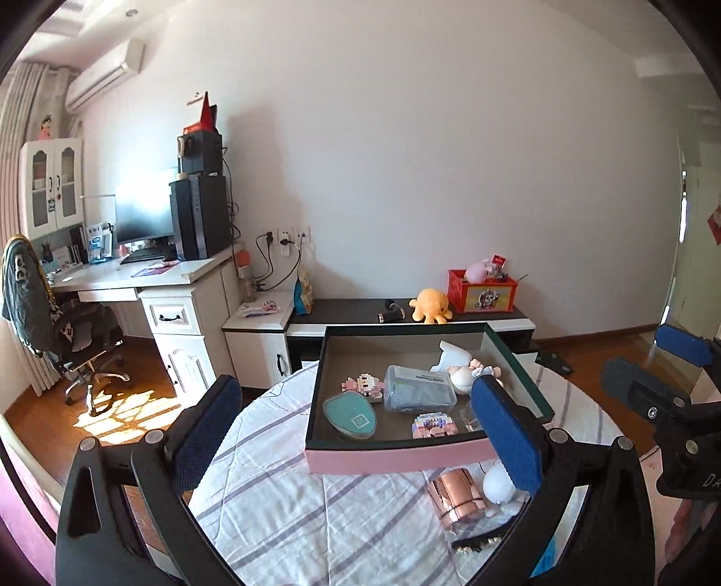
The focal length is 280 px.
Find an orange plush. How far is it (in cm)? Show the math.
Position in the image: (431, 304)
Opposite edges: (413, 311), (448, 302)
Span in pixels = sqrt((448 - 413)^2 + (311 - 302)^2) = 36 px
True span: about 16.5 cm
Depth = focal length * true span / span in pixels = 280 * 16.5 / 36 = 128.3 cm
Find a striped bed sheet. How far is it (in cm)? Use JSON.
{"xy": [281, 524], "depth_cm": 19.3}
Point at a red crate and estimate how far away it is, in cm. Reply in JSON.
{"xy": [491, 295], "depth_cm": 127.5}
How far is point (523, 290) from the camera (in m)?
1.499
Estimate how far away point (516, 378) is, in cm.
33.2
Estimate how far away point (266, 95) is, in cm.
111.7
